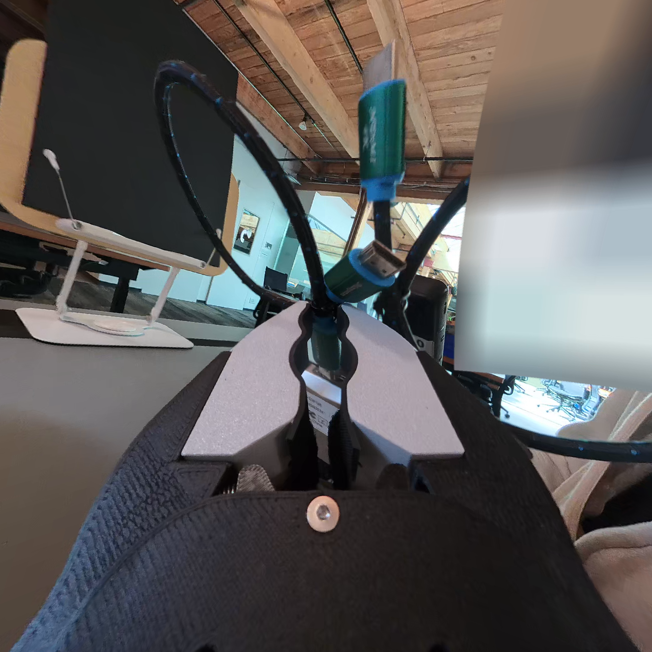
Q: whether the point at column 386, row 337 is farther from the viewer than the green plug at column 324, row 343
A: No
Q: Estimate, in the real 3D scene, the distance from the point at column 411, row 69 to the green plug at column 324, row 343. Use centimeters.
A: 384.1 cm
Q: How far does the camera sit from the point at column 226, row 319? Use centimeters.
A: 454.0 cm
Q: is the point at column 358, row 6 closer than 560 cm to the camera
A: Yes
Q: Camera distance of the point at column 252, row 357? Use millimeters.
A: 92 mm
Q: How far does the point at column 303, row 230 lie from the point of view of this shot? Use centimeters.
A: 10.8 cm
